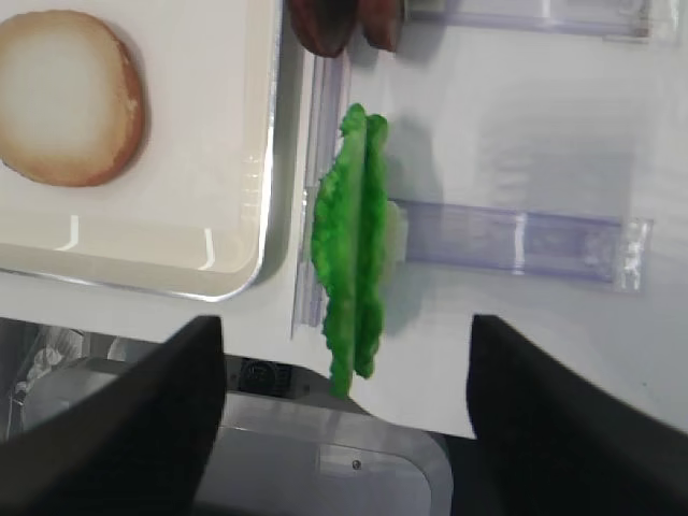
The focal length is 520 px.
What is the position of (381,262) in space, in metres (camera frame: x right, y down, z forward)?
(0.012, 0.008, 0.192)

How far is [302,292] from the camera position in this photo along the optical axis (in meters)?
0.305

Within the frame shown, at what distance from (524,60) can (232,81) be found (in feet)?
0.513

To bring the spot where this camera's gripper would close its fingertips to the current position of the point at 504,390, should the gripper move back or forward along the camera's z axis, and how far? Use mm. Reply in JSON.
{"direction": "back", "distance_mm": 24}

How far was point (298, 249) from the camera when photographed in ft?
0.990

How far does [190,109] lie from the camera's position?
0.979 feet

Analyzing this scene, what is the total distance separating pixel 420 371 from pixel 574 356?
0.083 meters

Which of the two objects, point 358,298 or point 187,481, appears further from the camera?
point 358,298

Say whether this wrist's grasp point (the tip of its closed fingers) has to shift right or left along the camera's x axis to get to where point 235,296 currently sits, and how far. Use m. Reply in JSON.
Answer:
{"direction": "left", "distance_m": 0.060}

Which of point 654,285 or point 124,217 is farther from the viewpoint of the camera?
point 124,217

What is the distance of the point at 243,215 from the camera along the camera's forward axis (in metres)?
0.302

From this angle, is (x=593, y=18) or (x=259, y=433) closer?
(x=593, y=18)

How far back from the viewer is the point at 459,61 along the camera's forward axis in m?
0.277

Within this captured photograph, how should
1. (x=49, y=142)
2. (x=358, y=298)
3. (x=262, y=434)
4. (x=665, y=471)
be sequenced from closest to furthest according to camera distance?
(x=665, y=471) → (x=358, y=298) → (x=49, y=142) → (x=262, y=434)

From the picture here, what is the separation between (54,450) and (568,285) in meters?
0.267

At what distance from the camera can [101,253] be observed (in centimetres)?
31.6

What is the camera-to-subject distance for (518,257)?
0.285 meters

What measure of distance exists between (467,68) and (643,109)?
0.297ft

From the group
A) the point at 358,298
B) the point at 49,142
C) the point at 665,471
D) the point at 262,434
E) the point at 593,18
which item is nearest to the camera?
the point at 665,471

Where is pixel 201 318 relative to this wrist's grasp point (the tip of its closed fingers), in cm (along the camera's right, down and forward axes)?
(-3.2, -0.8, -0.7)

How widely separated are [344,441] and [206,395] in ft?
1.639

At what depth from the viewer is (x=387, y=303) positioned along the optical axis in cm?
29.9

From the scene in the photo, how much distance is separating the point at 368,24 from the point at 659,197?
176mm

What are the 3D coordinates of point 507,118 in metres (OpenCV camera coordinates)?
(0.085, -0.065, 0.277)

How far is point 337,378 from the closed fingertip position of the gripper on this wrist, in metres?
0.068

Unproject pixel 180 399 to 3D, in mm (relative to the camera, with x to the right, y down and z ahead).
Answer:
(-30, 28, 93)

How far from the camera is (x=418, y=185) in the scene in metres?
0.288
